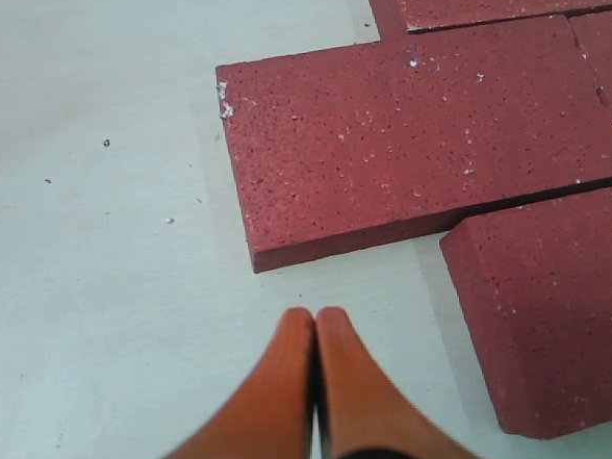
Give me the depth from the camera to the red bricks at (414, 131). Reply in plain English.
It's 30.1 centimetres away.
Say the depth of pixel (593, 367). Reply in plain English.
26.7 centimetres or so.
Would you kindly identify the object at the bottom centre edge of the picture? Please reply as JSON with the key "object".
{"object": "gripper"}
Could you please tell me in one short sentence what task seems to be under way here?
The robot seems to be handling or laying bricks on a flat surface.
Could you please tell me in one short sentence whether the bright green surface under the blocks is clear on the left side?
The surface is actually pale grey or off-white rather than bright green, and its left side is clear apart from a few small specks.
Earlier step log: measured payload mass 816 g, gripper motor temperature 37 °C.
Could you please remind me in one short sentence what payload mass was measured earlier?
The payload mass measured earlier was 816 g.
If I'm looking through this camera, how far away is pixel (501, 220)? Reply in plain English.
Looks like 28.9 centimetres.
